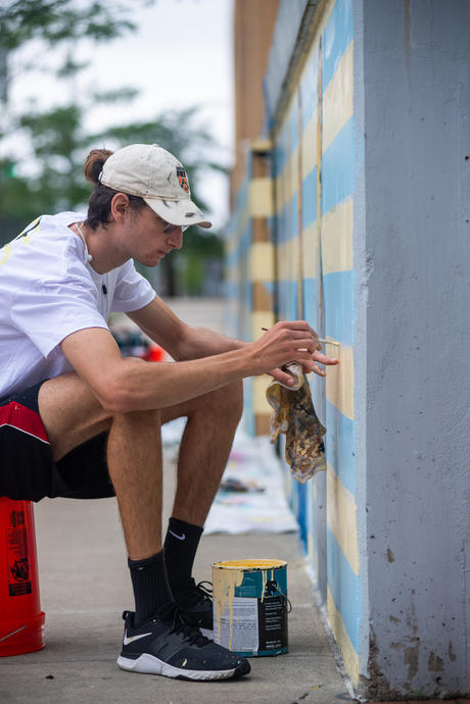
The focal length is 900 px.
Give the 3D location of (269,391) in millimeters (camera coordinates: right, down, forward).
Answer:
(103, 118, 2715)

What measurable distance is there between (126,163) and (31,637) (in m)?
1.46

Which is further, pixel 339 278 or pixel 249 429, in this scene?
pixel 249 429

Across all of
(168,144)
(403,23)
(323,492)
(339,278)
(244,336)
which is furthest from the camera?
(168,144)

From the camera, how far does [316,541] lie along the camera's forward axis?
3398 millimetres

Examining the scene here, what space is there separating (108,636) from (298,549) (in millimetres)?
1293

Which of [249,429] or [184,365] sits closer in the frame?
[184,365]

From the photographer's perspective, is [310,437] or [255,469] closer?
[310,437]

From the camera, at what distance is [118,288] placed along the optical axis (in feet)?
10.3

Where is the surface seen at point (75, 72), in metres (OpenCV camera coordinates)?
(-2.51, -4.38, 14.17)

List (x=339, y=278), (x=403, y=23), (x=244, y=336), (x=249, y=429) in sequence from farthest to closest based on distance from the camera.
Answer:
1. (x=244, y=336)
2. (x=249, y=429)
3. (x=339, y=278)
4. (x=403, y=23)

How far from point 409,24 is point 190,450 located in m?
1.45

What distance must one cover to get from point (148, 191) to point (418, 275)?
35.4 inches

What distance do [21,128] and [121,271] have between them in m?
14.8

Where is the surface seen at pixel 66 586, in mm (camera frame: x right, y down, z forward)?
(-658, 918, 3537)

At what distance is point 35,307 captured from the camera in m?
2.53

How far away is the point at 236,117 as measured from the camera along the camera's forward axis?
2045 centimetres

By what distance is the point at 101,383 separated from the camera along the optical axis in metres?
2.39

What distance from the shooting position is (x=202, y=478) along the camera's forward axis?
291cm

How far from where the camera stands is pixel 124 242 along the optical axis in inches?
109

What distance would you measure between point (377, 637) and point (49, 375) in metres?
1.26

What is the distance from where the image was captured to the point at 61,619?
311cm

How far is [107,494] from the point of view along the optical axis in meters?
2.85
